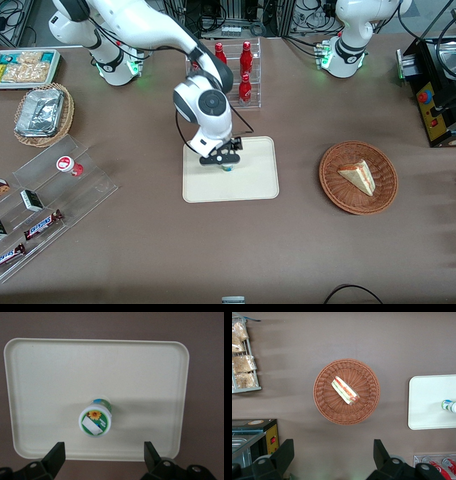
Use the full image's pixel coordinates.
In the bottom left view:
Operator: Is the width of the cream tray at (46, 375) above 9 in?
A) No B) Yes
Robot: B
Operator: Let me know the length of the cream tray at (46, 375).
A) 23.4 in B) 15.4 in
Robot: B
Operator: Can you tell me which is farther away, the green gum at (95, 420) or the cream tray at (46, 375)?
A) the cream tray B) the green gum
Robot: A
